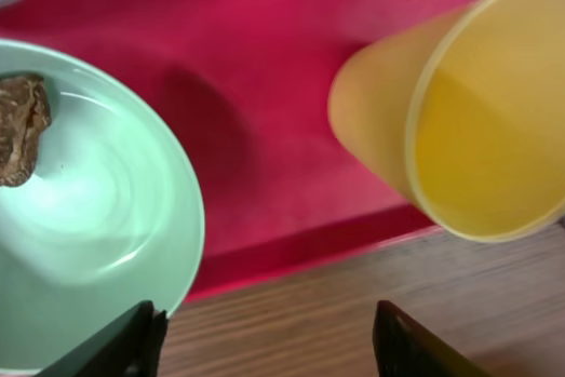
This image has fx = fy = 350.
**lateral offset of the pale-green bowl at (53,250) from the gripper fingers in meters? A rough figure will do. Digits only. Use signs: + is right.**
-0.10

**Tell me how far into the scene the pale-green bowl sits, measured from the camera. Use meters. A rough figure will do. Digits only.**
0.17

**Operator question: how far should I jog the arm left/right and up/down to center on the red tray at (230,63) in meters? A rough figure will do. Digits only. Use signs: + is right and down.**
[-0.02, -0.06]

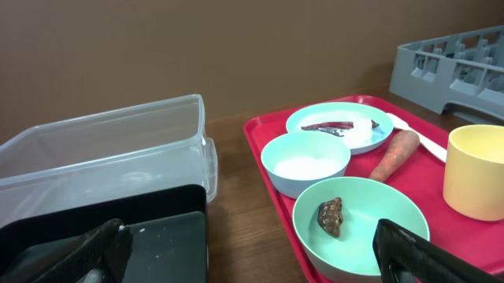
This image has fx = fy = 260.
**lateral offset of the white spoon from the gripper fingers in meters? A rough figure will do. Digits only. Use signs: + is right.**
0.26

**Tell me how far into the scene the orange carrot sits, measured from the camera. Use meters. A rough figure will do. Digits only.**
0.36

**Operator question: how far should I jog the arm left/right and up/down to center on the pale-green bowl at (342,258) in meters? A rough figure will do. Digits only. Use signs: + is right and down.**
[0.09, 0.15]

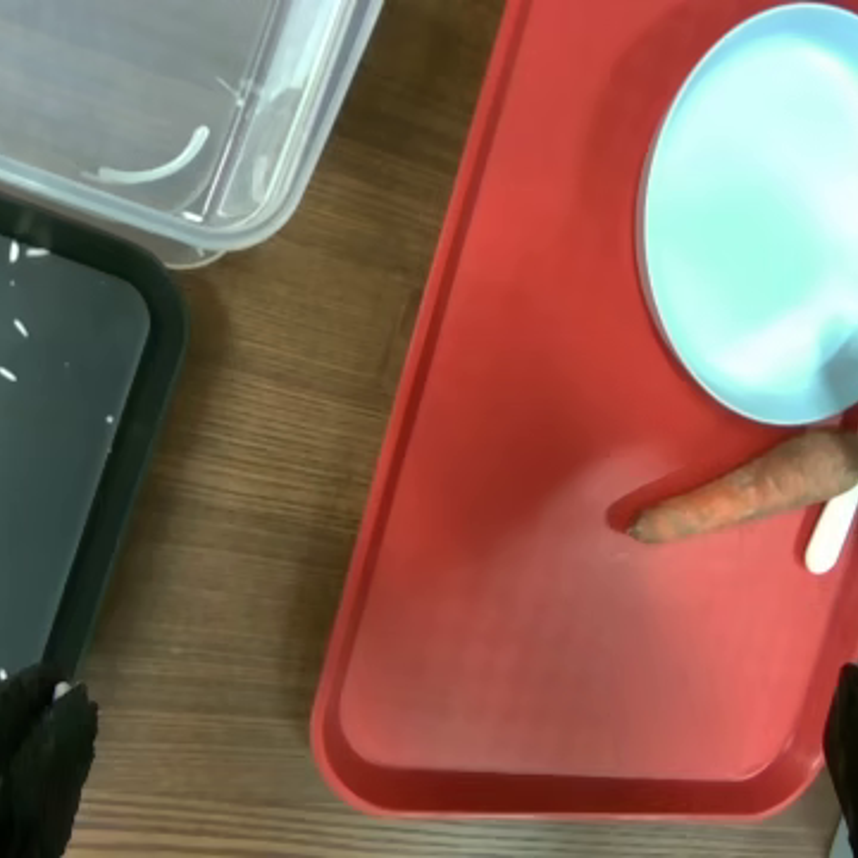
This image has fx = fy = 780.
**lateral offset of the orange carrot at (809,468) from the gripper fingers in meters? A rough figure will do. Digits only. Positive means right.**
0.16

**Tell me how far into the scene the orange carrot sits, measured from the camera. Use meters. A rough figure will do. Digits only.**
0.36

